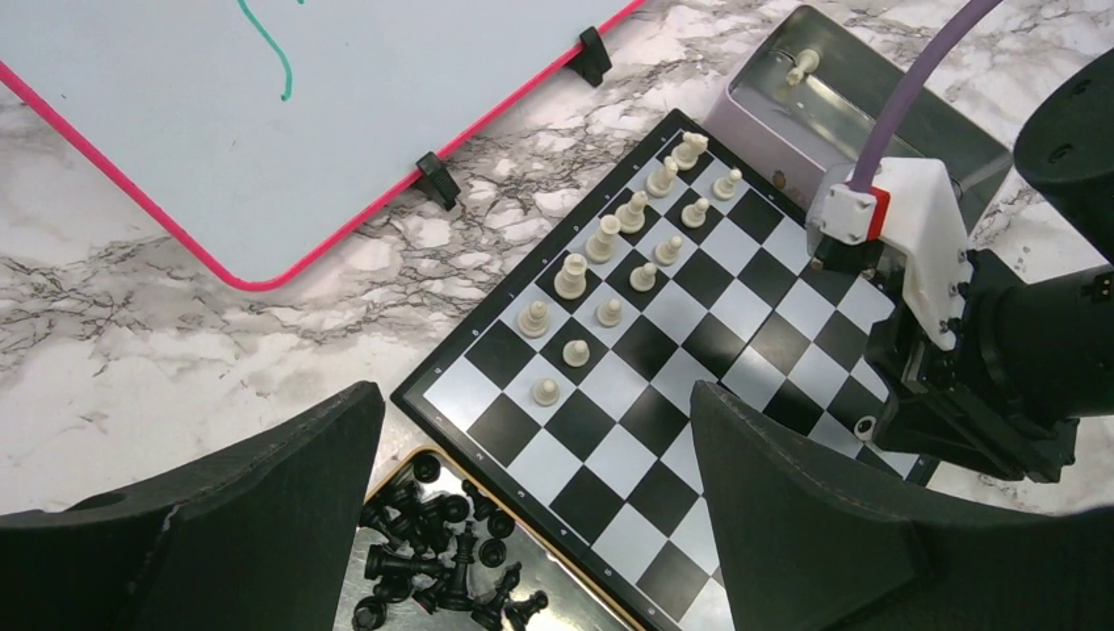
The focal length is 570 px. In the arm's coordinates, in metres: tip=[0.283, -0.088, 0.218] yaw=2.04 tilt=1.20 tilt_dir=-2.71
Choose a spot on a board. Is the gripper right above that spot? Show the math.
Board: at (752, 322)
Spot straight below the gripper: (509, 461)
Gap right in the picture ≈ 0.154 m
Gap up in the picture ≈ 0.088 m
Picture right, in the arm's axes = (cos(yaw), sin(yaw)) = (cos(2.04), sin(2.04)) = (-0.452, 0.892)
Picture up, in the arm's axes = (-sin(yaw), cos(yaw)) = (-0.892, -0.452)
Move = gap right * picture right + gap up * picture up = 0.154 * (-0.452, 0.892) + 0.088 * (-0.892, -0.452) = (-0.148, 0.098) m
Target = tip + move = (0.283, -0.088) + (-0.148, 0.098) = (0.135, 0.010) m
Distance to move = sqrt((-0.148)^2 + 0.098^2) = 0.178 m
Lined up (within 0.02 m)? 0.178 >= 0.02, so no
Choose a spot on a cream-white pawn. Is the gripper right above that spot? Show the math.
Cream-white pawn: at (660, 183)
Spot straight below the gripper: (509, 461)
Gap right in the picture ≈ 0.093 m
Gap up in the picture ≈ 0.177 m
Picture right, in the arm's axes = (cos(yaw), sin(yaw)) = (cos(2.04), sin(2.04)) = (-0.452, 0.892)
Picture up, in the arm's axes = (-sin(yaw), cos(yaw)) = (-0.892, -0.452)
Move = gap right * picture right + gap up * picture up = 0.093 * (-0.452, 0.892) + 0.177 * (-0.892, -0.452) = (-0.200, 0.003) m
Target = tip + move = (0.283, -0.088) + (-0.200, 0.003) = (0.083, -0.085) m
Distance to move = sqrt((-0.200)^2 + 0.003^2) = 0.200 m
Lined up (within 0.02 m)? 0.200 >= 0.02, so no
